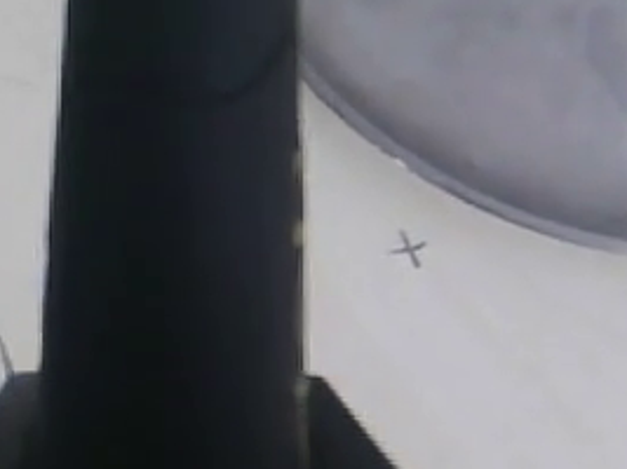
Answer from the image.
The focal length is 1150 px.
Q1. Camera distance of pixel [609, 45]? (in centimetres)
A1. Somewhere near 31.1 centimetres.

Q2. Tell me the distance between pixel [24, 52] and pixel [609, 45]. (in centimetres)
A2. Just about 15.2 centimetres.

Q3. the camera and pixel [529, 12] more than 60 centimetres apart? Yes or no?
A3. No.

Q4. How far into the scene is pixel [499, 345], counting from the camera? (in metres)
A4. 0.300 metres.

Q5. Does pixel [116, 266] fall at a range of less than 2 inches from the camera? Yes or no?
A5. No.

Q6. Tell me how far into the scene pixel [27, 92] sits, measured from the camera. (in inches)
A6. Somewhere near 11.5 inches.

